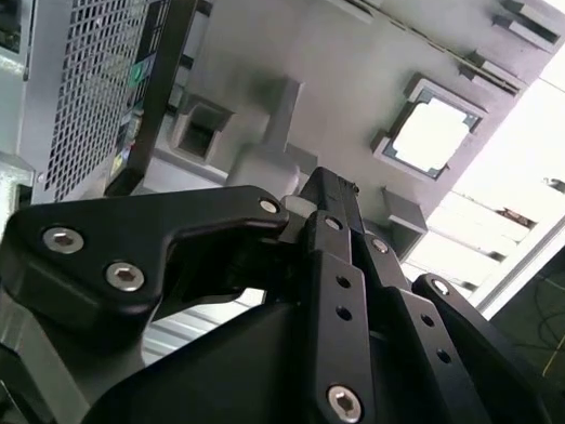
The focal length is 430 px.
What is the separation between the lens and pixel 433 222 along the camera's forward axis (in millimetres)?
361

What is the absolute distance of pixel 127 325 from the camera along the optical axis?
0.230ft

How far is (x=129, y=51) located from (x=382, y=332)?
21.4cm

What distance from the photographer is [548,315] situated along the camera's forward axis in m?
1.450

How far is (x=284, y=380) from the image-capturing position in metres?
0.073

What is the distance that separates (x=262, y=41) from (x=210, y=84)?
4.9 cm

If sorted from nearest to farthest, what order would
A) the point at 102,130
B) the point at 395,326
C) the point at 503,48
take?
the point at 395,326, the point at 102,130, the point at 503,48

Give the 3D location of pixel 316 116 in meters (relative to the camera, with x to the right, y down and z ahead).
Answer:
(0.025, -0.070, 0.315)

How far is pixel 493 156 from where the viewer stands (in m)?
0.326

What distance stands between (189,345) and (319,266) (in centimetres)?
3.5

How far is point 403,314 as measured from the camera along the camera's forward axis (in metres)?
0.094

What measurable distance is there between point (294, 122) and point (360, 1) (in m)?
0.095

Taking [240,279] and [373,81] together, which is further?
[373,81]

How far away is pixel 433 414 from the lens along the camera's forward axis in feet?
0.234

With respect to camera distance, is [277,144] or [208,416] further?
[277,144]

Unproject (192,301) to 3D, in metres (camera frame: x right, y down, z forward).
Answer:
(-0.022, 0.022, 0.107)

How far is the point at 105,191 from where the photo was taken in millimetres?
307

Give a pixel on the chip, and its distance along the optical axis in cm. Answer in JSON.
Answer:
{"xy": [431, 134], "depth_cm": 29.9}
